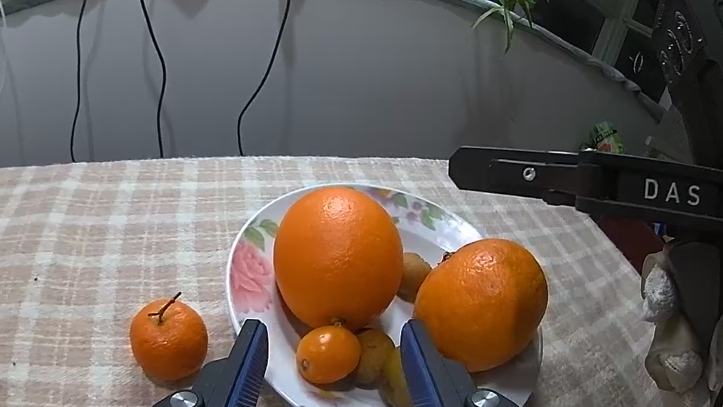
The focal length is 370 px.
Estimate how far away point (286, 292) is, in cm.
17.2
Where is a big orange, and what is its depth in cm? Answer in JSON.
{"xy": [338, 255], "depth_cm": 16.0}
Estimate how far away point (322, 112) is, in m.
0.508
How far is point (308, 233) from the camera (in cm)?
16.6
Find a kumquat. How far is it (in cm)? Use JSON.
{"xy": [328, 354], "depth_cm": 14.5}
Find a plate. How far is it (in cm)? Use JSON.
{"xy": [247, 267], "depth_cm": 18.4}
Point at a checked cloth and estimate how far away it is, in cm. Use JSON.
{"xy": [39, 243], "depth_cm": 18.7}
